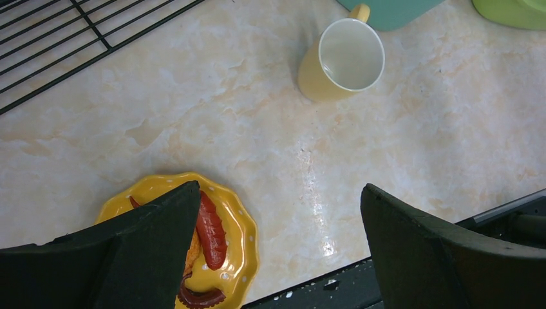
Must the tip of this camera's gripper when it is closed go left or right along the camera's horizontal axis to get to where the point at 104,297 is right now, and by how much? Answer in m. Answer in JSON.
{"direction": "left", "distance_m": 0.044}

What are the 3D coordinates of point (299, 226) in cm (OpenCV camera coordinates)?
(3.0, 10.0, 38.4)

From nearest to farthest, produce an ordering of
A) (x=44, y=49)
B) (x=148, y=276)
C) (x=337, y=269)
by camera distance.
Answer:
1. (x=148, y=276)
2. (x=44, y=49)
3. (x=337, y=269)

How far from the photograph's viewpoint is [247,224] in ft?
1.141

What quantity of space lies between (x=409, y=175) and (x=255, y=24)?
1.050ft

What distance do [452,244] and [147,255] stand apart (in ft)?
0.300

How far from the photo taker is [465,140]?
0.466m

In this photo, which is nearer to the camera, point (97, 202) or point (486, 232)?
point (97, 202)

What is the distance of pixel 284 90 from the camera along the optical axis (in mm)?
386

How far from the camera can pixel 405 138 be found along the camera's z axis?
43.5 cm

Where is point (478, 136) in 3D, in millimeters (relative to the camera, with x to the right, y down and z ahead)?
(346, -32, 474)

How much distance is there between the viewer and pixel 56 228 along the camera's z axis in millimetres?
308

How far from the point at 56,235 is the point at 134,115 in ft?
0.521

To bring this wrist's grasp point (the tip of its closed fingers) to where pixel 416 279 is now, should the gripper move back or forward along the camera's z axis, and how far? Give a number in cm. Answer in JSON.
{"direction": "back", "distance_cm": 6.1}

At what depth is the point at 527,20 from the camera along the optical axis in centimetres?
46.2

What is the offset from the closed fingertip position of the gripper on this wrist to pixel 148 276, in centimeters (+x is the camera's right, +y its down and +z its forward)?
(-4.3, 2.2, -5.7)

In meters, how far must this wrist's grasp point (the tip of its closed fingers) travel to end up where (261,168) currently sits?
0.225

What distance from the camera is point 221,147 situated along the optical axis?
1.183 ft

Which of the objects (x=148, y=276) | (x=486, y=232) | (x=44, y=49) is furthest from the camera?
(x=486, y=232)

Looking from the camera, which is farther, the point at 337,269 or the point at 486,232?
the point at 486,232

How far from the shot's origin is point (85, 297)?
0.064 metres

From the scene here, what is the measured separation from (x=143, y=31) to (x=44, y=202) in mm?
227

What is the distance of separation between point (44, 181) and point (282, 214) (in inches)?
11.09

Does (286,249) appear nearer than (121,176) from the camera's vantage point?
No

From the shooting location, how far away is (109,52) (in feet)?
1.065

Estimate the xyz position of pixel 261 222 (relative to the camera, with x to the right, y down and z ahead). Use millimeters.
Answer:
(-21, 90, 370)

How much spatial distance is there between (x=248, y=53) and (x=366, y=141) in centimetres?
21.2
